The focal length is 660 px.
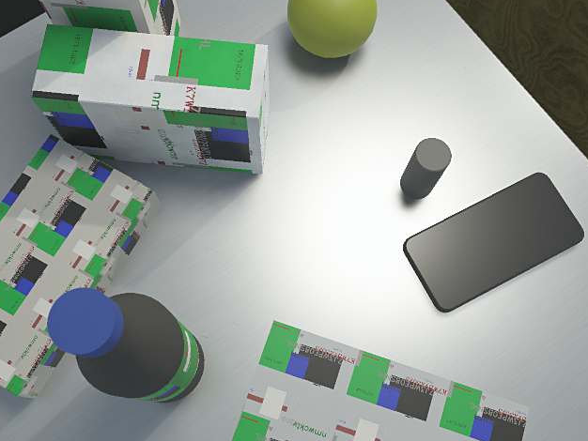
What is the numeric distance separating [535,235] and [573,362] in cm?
10.5

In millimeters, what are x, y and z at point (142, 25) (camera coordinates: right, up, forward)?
(-112, 144, 489)

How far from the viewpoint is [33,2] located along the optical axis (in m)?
0.872

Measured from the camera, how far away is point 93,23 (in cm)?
49.3

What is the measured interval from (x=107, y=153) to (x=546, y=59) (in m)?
0.637

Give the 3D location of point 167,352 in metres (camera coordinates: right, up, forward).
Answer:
(-0.071, -0.074, 0.372)

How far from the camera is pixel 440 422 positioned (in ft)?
1.661

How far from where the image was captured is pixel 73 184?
516 mm

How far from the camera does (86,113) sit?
47.7cm

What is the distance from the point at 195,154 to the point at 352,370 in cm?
21.2

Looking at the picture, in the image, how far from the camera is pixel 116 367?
13.51 inches

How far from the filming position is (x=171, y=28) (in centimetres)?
56.7

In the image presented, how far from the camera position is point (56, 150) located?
524mm

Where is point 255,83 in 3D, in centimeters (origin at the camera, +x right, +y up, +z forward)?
(-2.7, 9.7, 46.6)

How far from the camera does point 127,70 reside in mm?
467
